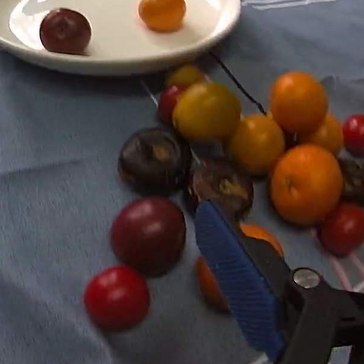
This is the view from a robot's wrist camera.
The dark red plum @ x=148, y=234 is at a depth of 17 centimeters.
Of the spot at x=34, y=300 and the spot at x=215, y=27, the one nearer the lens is the spot at x=34, y=300.
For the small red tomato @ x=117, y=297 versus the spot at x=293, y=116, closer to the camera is the small red tomato @ x=117, y=297.
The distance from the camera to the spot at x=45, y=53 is 23 centimeters.
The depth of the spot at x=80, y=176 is 22 centimeters.
